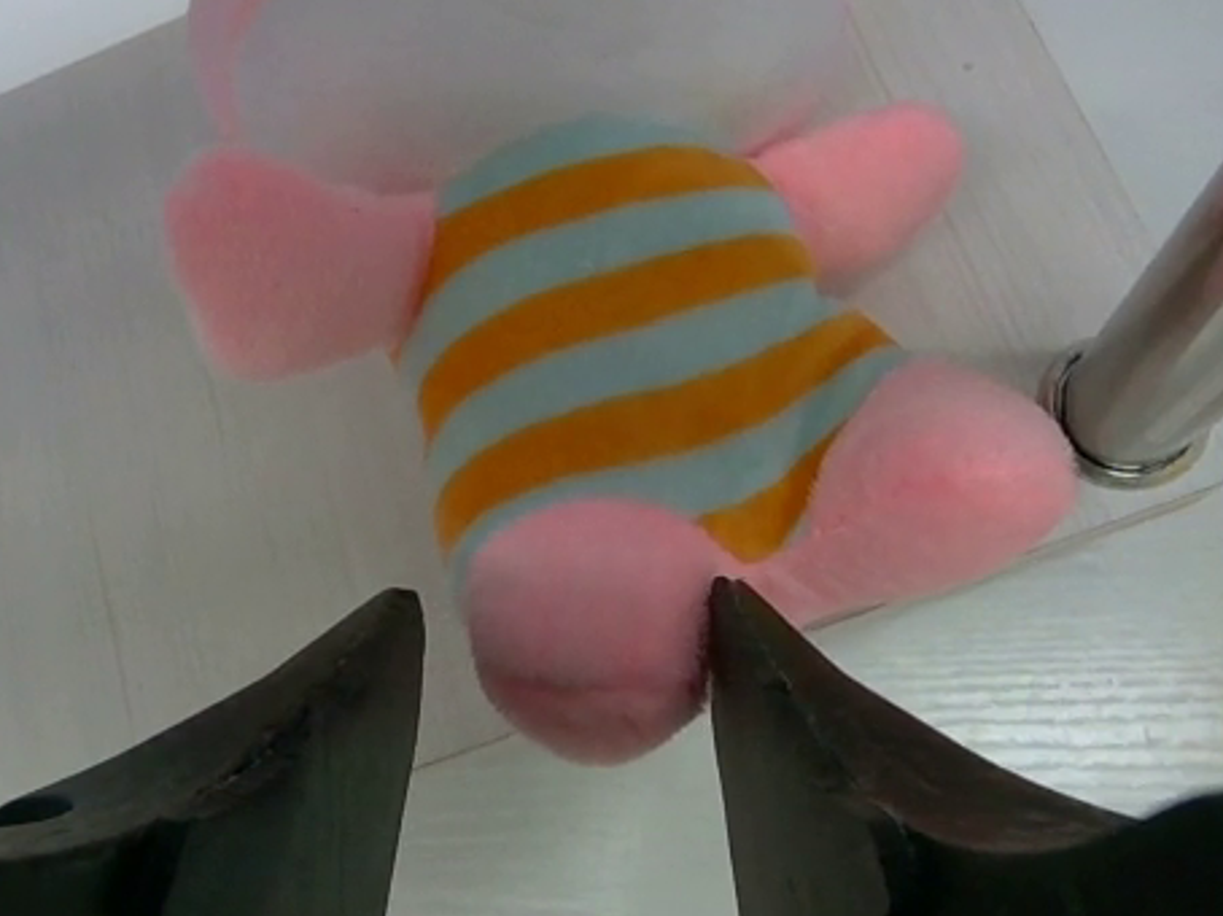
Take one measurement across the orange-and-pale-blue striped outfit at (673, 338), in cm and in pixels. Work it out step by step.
Actual span: about 7.5 cm
Opposite edges: (397, 357), (872, 326)
Span in pixels = sqrt((872 - 397)^2 + (357 - 326)^2) = 476 px
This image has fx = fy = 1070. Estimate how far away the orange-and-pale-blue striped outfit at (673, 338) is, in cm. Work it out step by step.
Depth = focal length * actual span / span in pixels = 1070 * 7.5 / 476 = 16.9 cm
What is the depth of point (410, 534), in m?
0.220
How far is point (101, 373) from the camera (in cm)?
24.2
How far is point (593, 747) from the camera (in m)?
0.143
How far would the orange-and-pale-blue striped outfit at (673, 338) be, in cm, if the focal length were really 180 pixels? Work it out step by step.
Depth = focal length * actual span / span in pixels = 180 * 7.5 / 476 = 2.8 cm
